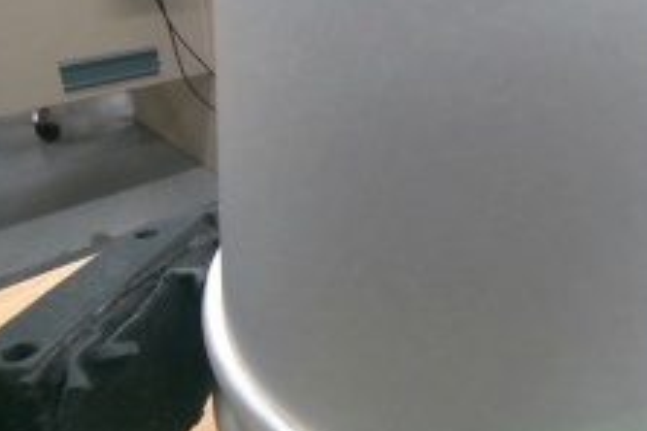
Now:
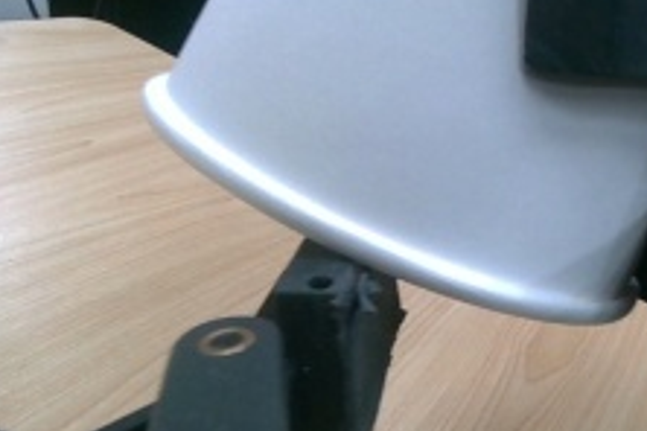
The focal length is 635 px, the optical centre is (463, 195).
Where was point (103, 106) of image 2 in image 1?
hidden
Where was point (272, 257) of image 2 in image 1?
hidden
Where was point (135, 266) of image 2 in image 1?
hidden
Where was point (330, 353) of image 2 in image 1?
on the gripper
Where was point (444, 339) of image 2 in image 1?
out of view
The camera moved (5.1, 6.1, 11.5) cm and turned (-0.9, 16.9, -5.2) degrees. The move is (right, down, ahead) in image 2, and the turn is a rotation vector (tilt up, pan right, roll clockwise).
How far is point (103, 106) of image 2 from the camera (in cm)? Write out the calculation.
Same point in image 1: hidden, so can't triangulate
Estimated depth ≈ 40.4 cm
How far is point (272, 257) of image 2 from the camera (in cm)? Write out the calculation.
Same point in image 1: hidden, so can't triangulate
Estimated depth ≈ 32.4 cm
